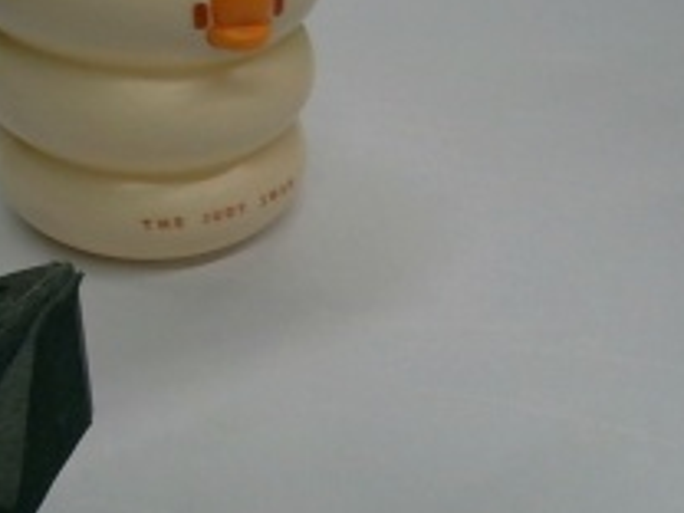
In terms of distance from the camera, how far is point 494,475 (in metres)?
0.179

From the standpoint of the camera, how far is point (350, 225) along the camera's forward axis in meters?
0.255

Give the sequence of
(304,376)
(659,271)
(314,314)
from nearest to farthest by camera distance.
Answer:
(304,376) → (314,314) → (659,271)

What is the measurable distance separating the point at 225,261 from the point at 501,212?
110 mm

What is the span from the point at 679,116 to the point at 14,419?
370 mm

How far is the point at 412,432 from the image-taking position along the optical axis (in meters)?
0.186

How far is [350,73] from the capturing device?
1.158ft

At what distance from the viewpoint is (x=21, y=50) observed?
0.185 metres

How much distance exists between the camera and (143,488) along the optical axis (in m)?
0.164

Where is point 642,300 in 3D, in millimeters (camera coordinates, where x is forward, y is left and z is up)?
(244, -103, -15)

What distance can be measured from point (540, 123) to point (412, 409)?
196mm

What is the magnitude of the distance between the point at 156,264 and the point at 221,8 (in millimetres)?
87

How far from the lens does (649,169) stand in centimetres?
31.7

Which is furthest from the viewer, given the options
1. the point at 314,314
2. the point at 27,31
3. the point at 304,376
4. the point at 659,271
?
the point at 659,271

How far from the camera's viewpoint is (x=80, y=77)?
183 millimetres

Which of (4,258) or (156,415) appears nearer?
(156,415)

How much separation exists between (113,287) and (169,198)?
33 mm

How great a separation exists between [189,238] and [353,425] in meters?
0.074

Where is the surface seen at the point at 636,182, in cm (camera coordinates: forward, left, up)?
(30.7, -12.7, 3.2)

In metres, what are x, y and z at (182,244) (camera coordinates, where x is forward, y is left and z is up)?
(0.213, 0.048, 0.003)

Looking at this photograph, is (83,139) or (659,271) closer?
(83,139)

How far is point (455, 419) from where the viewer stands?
7.54 inches
